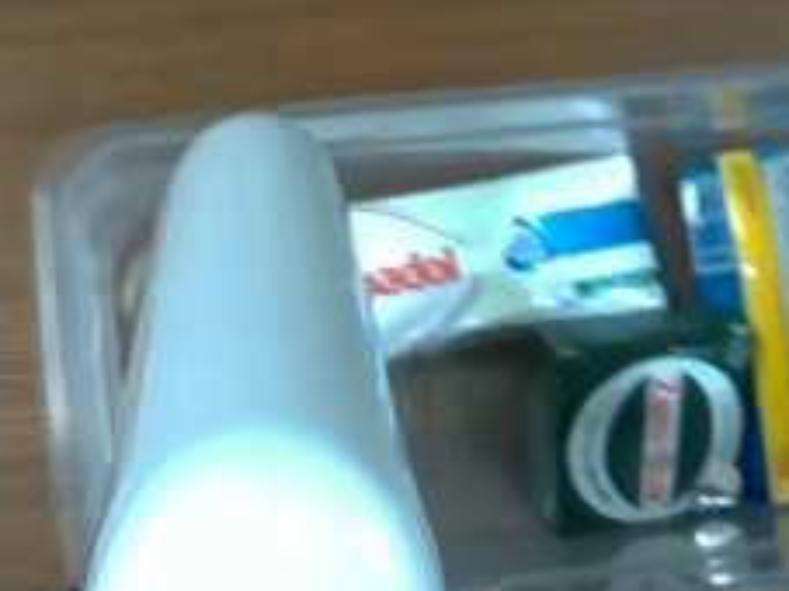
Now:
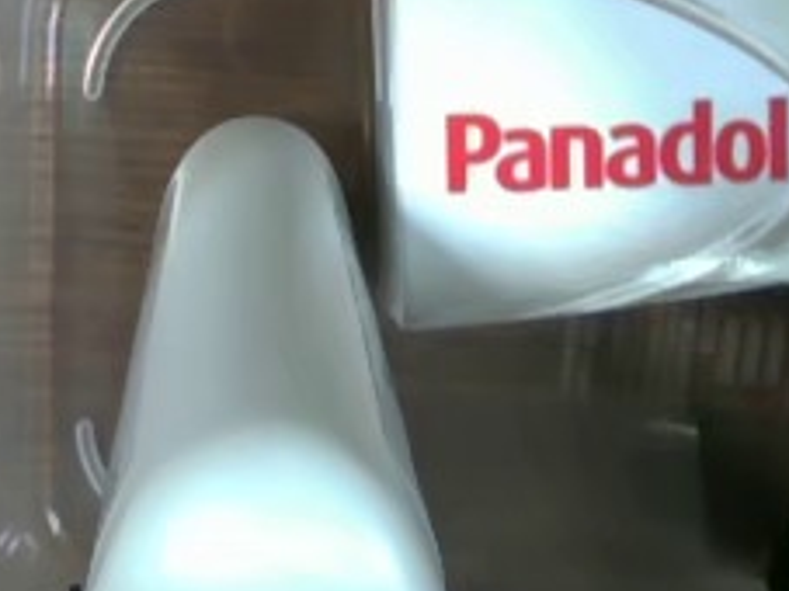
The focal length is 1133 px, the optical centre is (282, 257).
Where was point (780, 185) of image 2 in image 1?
[457, 284]
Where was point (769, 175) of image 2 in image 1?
[452, 280]
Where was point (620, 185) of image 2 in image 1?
[386, 294]
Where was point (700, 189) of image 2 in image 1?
[422, 290]
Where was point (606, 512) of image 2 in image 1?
[434, 487]
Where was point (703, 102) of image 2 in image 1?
[414, 253]
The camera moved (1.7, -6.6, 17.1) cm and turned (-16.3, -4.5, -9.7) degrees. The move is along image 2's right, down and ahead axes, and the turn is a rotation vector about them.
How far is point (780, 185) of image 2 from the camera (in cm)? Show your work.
In image 1: (457, 284)
Lens distortion: small
Without the rotation = (457, 284) rotated by (16.3, 4.5, 9.7) degrees = (577, -7)
Parallax in x = 577 - 780 = -203 px
Pixels from centre = 577 - 282 = 295 px
Depth = (focal length * move right - pixels from centre * move ahead) / parallax = (1133 * 1.7 - 295 * 17.1) / (-203) = (1926.1 - 5044.5) / (-203) = -3118.4 / (-203) = 15.4 cm
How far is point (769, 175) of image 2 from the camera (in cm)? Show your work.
In image 1: (452, 280)
Lens distortion: small
Without the rotation = (452, 280) rotated by (16.3, 4.5, 9.7) degrees = (573, -12)
Parallax in x = 573 - 769 = -196 px
Pixels from centre = 573 - 282 = 291 px
Depth = (focal length * move right - pixels from centre * move ahead) / parallax = (1133 * 1.7 - 291 * 17.1) / (-196) = (1926.1 - 4976.1) / (-196) = -3050 / (-196) = 15.6 cm
